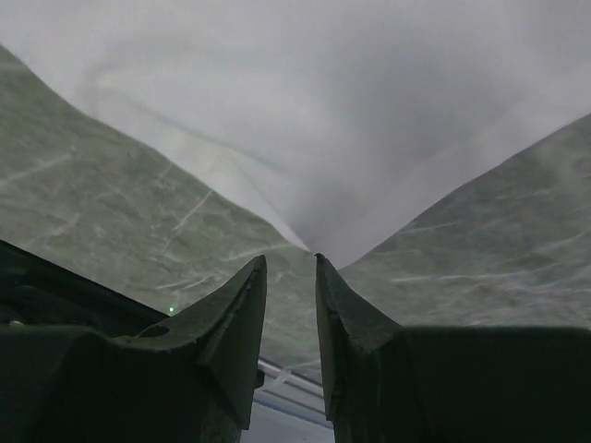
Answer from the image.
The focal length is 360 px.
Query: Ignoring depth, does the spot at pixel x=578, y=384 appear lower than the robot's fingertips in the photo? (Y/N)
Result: Y
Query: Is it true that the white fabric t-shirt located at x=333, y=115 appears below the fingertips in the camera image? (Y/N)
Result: N
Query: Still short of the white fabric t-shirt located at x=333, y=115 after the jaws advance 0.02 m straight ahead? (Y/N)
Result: Y
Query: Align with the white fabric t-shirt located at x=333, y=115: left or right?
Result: right
